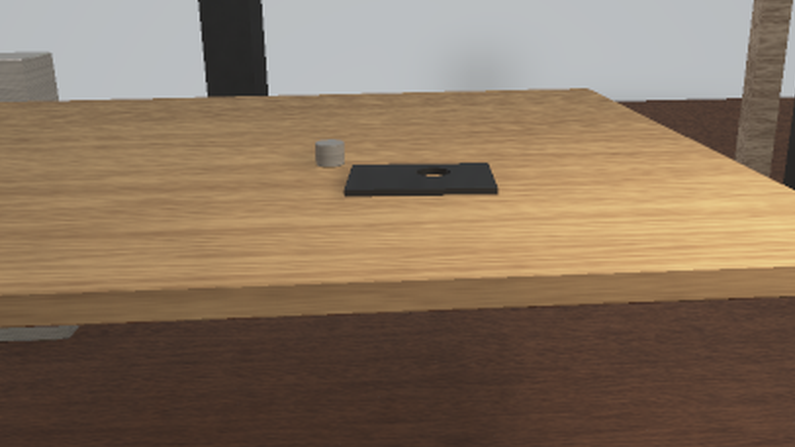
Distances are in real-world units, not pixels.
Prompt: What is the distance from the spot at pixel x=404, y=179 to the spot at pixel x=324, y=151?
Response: ~14 cm.

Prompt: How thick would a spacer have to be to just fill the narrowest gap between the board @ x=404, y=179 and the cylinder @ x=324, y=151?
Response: ~3 cm.

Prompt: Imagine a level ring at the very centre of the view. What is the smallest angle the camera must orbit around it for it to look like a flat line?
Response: ~18 degrees.

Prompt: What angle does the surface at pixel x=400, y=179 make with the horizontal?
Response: ~1 degree.

